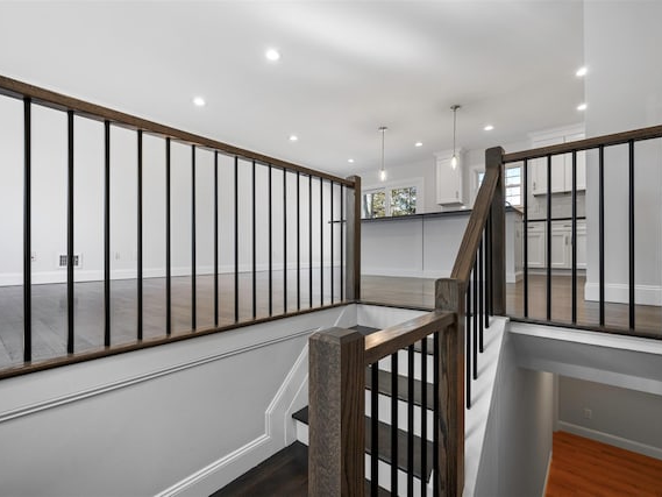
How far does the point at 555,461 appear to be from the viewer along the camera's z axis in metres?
4.02

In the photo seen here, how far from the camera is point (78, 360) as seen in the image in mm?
1179

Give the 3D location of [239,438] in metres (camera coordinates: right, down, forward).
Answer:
(-0.48, 0.99, 1.75)

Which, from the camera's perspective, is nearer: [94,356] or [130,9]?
[94,356]

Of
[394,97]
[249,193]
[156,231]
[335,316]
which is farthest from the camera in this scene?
[249,193]

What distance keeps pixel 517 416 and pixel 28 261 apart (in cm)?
264

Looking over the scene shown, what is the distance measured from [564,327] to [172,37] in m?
3.74

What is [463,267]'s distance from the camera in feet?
4.30

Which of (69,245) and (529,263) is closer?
(69,245)

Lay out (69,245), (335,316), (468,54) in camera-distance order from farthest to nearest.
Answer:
(468,54)
(335,316)
(69,245)

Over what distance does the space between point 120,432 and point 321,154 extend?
19.6 feet

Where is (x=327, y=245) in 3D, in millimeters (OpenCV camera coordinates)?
(-84, -83, 7777)

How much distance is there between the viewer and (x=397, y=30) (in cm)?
299

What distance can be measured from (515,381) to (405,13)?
2896mm

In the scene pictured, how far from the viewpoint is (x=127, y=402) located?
1.33 metres

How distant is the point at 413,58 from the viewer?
3.39 metres

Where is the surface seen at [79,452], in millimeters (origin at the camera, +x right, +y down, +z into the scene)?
(-907, 734, 1201)

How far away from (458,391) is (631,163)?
53.9 inches

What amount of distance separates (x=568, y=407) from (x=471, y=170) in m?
4.15

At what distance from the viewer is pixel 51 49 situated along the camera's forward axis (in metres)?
3.14

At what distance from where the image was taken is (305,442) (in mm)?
1998

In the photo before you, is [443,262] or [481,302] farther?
[443,262]

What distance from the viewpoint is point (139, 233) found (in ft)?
4.64
